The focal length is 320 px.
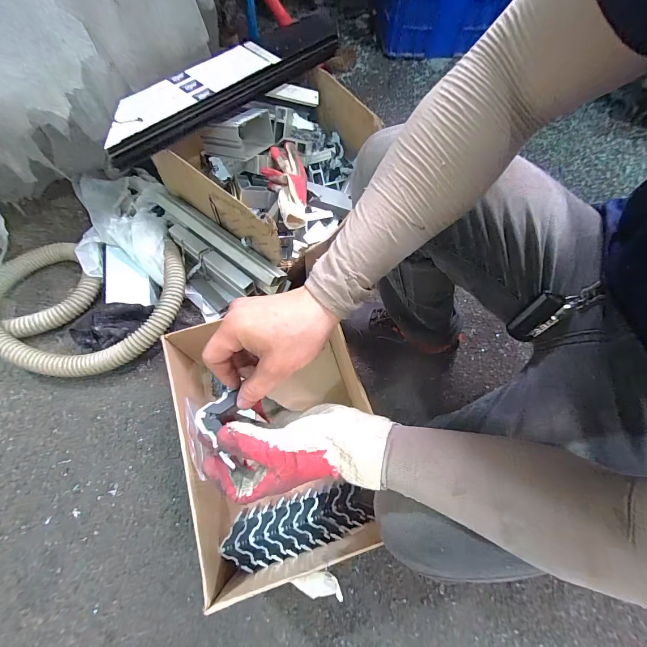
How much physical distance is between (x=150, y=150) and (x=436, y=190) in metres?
0.623

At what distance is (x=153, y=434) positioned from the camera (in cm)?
67.0

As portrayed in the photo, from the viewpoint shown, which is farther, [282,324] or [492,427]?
[492,427]

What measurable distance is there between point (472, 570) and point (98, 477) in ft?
2.204

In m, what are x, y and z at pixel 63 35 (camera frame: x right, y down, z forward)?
(-0.427, -0.471, 0.530)

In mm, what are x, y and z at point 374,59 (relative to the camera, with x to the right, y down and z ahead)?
(201, -1033, 1268)

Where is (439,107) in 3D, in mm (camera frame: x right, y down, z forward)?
(93, -173, 259)

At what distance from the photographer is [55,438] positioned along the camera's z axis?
66.4 cm

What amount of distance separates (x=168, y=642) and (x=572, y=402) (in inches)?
28.36

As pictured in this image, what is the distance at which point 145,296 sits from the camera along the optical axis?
1134mm

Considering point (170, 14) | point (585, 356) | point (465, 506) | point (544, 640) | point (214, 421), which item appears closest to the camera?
point (465, 506)

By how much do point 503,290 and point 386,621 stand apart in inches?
23.43

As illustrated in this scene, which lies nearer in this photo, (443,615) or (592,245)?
(592,245)

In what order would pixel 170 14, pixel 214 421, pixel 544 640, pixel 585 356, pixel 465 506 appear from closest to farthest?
pixel 465 506 → pixel 214 421 → pixel 585 356 → pixel 544 640 → pixel 170 14

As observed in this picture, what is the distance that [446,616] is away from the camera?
57.2 centimetres

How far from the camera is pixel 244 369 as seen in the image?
12.56 inches

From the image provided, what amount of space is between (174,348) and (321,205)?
48.3cm

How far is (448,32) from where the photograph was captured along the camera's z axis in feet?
4.040

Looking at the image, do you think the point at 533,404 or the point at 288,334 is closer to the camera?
the point at 288,334

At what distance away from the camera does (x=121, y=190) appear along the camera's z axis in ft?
2.895

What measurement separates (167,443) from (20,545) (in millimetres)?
291

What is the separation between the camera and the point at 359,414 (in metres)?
0.327

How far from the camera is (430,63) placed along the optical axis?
1290 millimetres
